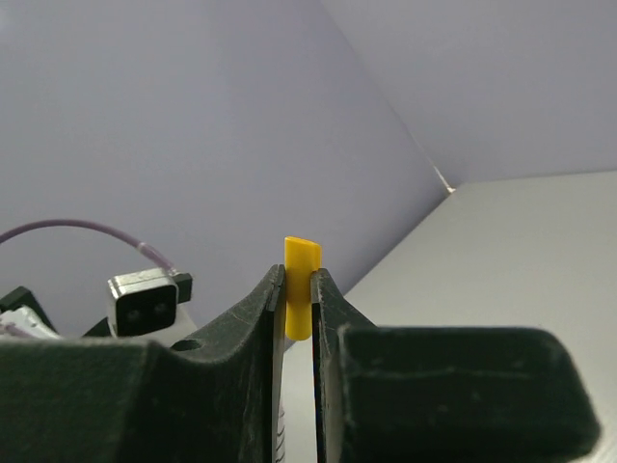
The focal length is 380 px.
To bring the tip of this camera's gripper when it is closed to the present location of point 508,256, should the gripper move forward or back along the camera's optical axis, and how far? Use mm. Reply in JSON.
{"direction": "forward", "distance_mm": 442}

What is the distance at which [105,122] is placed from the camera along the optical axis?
0.709 metres

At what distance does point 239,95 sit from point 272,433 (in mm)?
783

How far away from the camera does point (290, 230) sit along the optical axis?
0.845 metres

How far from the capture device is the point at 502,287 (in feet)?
1.785

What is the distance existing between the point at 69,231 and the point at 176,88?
0.339m

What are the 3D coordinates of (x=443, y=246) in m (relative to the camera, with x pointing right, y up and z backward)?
(0.251, -0.035, -0.742)

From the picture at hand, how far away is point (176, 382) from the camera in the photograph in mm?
42

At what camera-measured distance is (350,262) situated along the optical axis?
2.946ft

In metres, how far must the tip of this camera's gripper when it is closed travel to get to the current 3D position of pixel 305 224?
0.707

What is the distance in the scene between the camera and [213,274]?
79.3 centimetres

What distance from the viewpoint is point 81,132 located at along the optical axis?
696 mm

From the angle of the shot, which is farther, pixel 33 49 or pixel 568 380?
pixel 33 49

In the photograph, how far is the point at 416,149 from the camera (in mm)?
942

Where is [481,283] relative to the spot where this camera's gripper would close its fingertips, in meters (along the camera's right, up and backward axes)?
(0.259, -0.067, -0.433)

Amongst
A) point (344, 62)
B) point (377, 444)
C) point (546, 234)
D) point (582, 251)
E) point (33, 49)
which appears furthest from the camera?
point (344, 62)

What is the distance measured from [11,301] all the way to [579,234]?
0.742 meters

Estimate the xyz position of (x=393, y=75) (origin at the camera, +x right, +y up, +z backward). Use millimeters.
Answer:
(173, 340, -838)

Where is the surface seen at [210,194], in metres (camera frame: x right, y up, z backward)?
(-0.217, 0.071, -0.782)

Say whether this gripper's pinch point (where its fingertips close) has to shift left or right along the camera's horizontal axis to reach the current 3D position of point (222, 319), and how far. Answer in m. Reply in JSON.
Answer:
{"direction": "left", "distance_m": 0.020}

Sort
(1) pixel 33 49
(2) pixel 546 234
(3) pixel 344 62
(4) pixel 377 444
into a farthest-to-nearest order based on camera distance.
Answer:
(3) pixel 344 62 → (1) pixel 33 49 → (2) pixel 546 234 → (4) pixel 377 444

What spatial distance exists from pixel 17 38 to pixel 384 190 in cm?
77.1

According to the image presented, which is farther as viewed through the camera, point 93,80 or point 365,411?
point 93,80

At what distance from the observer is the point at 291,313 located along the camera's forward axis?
14.9cm

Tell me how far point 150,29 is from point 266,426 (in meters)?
0.830

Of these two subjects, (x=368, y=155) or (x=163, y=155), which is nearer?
(x=163, y=155)

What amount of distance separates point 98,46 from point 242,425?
834 millimetres
